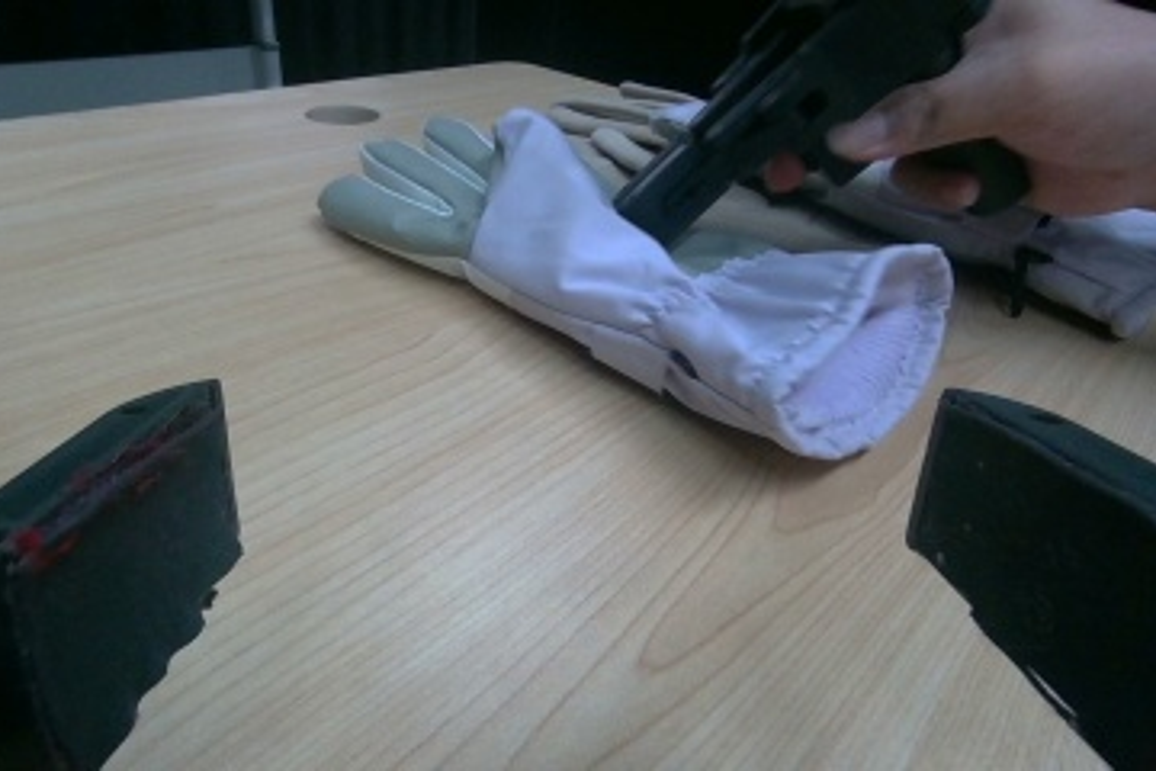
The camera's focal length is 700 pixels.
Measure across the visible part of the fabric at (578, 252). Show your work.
True span ≈ 22.7 cm
Edge pixels: (354, 177), (929, 371)
Span in pixels = √((929 − 354)² + (371 − 177)²) = 607 px
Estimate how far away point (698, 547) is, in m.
0.172
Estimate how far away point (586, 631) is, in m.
0.150
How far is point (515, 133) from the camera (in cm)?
27.5
